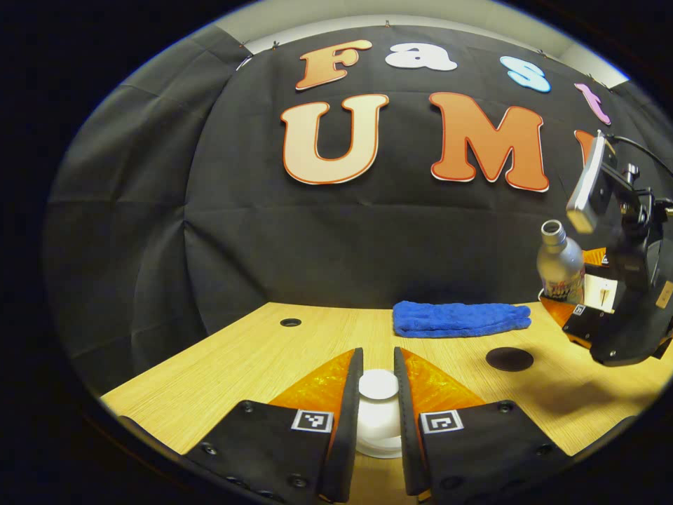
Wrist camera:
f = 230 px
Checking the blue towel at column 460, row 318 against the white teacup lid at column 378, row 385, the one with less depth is the white teacup lid.
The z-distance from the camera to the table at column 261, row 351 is 39.8 centimetres.
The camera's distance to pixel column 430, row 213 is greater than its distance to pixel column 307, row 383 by 44.1 centimetres.
